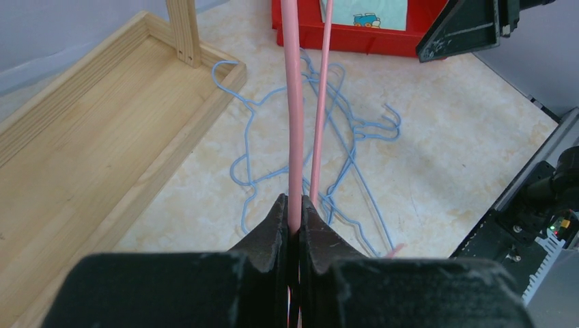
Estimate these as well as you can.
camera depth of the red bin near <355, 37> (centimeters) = 61.8
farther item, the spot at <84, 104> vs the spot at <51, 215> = spot at <84, 104>
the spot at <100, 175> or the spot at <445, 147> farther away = spot at <445, 147>
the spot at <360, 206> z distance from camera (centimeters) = 51.7
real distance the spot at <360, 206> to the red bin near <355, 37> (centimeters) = 35.4
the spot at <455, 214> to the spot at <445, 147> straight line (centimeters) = 14.1
